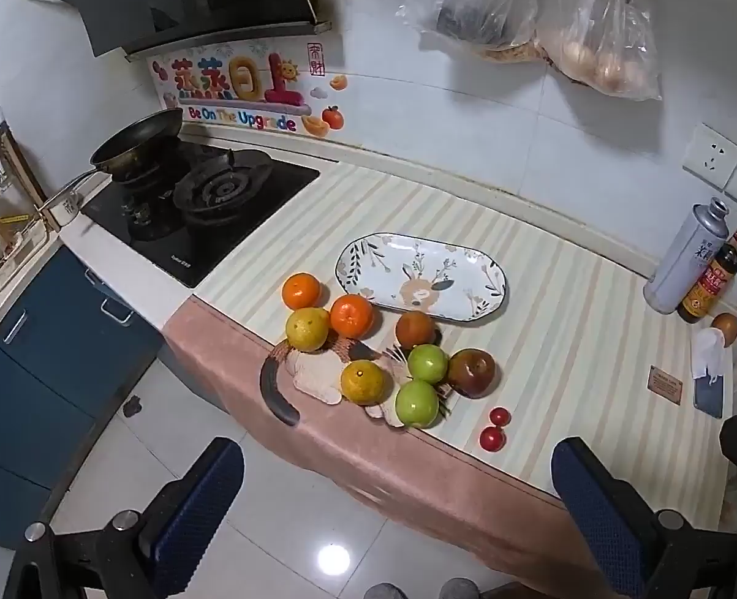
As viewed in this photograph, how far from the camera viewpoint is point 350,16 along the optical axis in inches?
22.83

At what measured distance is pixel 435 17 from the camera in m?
0.406

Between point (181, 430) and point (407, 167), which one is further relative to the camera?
point (181, 430)

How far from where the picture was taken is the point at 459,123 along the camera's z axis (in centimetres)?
65.2

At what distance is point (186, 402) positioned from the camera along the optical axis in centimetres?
136.4

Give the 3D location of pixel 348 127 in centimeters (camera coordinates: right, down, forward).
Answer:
(-5.0, -39.8, 80.4)

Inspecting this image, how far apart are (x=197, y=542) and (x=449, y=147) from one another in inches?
29.87

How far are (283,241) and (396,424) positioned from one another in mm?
421

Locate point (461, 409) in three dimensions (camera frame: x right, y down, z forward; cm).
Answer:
(12.7, 15.0, 48.7)

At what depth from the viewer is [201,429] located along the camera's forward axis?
1.289 m

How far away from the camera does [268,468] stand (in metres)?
1.185

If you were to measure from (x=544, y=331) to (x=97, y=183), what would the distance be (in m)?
1.398

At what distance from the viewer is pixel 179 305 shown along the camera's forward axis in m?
0.641

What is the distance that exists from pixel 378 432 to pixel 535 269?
1.319 feet

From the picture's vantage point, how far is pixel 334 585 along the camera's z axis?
3.048 feet

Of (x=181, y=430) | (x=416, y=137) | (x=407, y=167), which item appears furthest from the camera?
(x=181, y=430)

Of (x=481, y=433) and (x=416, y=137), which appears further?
(x=416, y=137)

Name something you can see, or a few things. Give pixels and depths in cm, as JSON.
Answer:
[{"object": "brownish fruit", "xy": [415, 329], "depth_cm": 51.6}, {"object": "woven mat", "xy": [315, 376], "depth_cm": 53.5}, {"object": "dark red apple", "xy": [472, 373], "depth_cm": 46.4}]
